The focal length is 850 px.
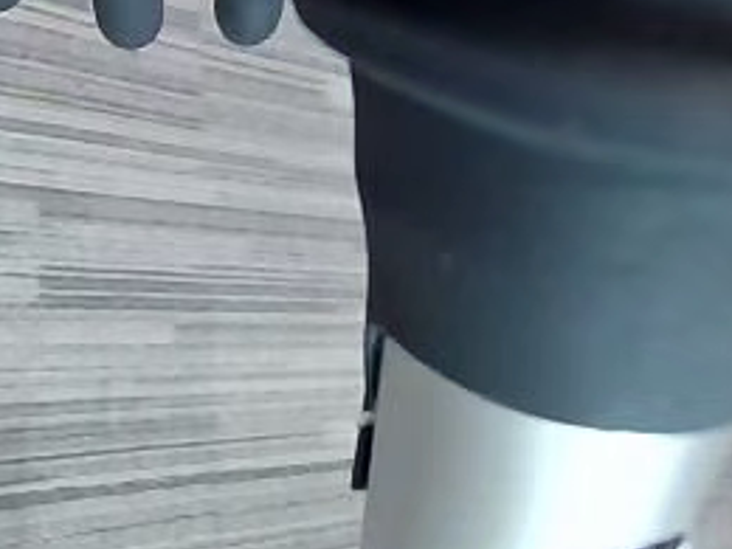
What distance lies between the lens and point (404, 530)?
0.234 feet

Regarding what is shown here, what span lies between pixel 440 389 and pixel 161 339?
0.638 metres

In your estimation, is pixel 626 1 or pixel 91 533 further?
pixel 91 533

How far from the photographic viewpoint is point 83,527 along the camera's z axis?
2.058ft

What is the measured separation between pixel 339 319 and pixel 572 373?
748mm

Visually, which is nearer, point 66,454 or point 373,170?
point 373,170

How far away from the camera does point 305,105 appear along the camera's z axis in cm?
79.5

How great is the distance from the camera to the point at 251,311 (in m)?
0.739

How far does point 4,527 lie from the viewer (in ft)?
1.932

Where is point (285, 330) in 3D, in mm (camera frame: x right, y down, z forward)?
(-73, 48, 761)

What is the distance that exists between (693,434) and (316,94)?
76.7 cm

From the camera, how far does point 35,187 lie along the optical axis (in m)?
0.613

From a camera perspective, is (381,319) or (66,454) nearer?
(381,319)

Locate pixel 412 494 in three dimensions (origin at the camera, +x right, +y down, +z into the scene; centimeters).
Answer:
(0.3, 1.7, 7.0)

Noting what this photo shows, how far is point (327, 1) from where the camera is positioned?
6.3 centimetres

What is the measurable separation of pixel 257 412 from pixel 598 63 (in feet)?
2.317

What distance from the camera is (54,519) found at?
0.613 metres

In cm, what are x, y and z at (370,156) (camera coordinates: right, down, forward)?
(0.0, -0.9, 6.7)

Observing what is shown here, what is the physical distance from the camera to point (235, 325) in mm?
726

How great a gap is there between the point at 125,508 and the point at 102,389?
0.286 feet

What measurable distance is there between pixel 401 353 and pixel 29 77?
0.624 metres
